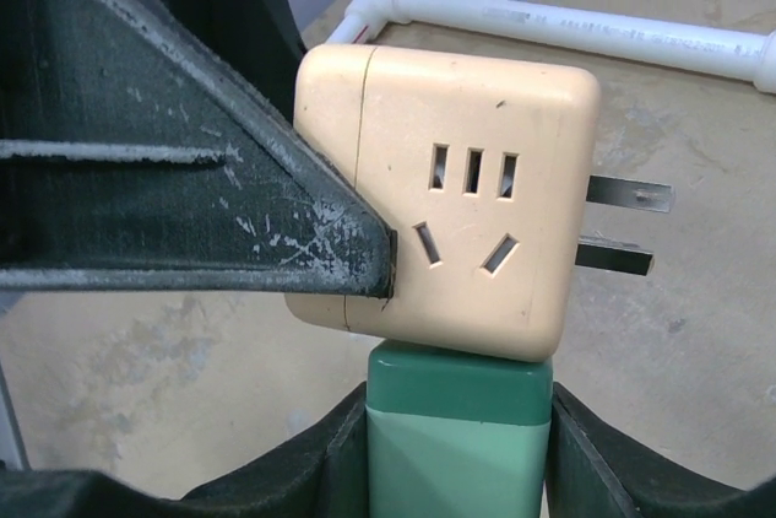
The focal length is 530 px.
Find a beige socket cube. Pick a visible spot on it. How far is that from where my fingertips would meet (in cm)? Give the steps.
Where the fingertips would meet: pixel (461, 396), depth ≈ 14.8 cm
Beige socket cube: pixel (456, 134), depth ≈ 9.5 cm
Ahead = object depth - fingertip depth = 9.5 - 14.8 = -5.3 cm
Right of the fingertips ≈ 0.0 cm
Down from the fingertips ≈ -5.6 cm
Distance = sqrt(ahead^2 + right^2 + down^2) = sqrt((-5.3)^2 + 0.0^2 + (-5.6)^2) = 7.7 cm
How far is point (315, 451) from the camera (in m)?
0.093
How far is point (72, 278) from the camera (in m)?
0.092
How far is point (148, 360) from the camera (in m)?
0.403
